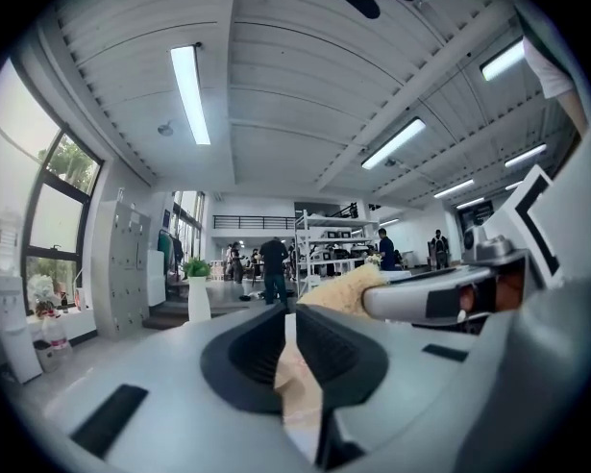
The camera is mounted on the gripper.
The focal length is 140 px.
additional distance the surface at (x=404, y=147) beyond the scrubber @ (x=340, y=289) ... 1.89 metres
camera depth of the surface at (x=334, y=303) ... 0.13 metres
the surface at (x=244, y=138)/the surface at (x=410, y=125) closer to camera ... The surface at (x=410, y=125)
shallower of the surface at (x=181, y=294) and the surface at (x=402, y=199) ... The surface at (x=181, y=294)
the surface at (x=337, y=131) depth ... 1.82 metres
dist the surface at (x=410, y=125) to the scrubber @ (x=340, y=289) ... 2.22 metres
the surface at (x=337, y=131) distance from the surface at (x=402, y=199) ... 3.98 metres
